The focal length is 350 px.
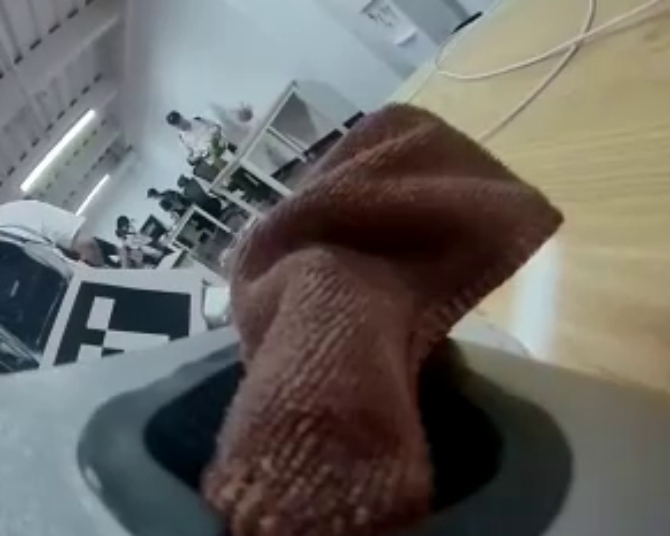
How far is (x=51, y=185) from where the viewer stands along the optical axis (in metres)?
4.287

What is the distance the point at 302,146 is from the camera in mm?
3912

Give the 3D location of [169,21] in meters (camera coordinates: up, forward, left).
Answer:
(2.374, 2.680, 1.706)

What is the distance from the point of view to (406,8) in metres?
1.578

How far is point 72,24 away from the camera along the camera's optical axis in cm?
251.9

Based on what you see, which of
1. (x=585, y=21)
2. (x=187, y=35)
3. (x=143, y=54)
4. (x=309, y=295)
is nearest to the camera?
(x=309, y=295)

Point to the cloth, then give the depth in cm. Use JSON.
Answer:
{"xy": [355, 314], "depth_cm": 7.4}

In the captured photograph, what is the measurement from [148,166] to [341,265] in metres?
5.922

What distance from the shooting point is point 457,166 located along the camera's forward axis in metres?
0.086

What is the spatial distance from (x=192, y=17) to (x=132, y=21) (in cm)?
106.5

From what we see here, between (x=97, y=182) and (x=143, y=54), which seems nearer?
(x=143, y=54)

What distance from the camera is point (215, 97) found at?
3.659 m

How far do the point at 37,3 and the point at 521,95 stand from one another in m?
3.893

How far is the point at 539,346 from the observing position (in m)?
0.178

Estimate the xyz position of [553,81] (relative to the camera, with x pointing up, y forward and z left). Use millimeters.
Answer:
(147, 242, -193)

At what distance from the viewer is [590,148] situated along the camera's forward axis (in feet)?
0.636

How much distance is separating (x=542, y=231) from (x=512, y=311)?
5.44 inches

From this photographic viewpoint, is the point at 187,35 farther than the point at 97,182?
No
